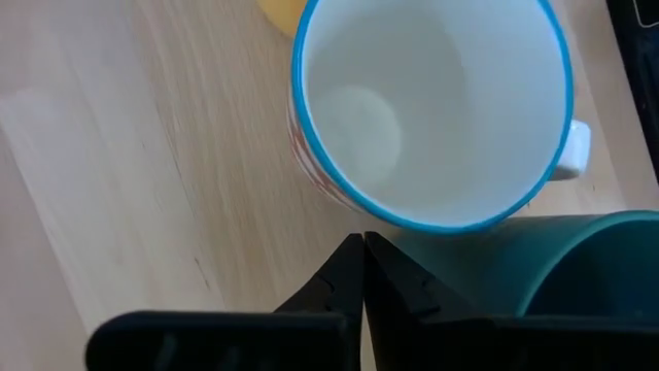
How far into the scene is the point at (x=138, y=74), counting from the camera? Use a full sentence.
Measured from the camera, the point at (x=138, y=74) is 8.3 inches away.
I want to know how far the point at (x=84, y=125) is from the camera. Use a full sentence.
The camera sees the point at (x=84, y=125) at a depth of 8.0 inches.
camera to the point at (x=55, y=335) distance pls
Use a full sentence.
The depth of the point at (x=55, y=335) is 7.8 inches.
How far away does the point at (x=75, y=38) sit from the point where this was shot? Use a full sentence.
From the lens, the point at (x=75, y=38) is about 8.0 inches away.
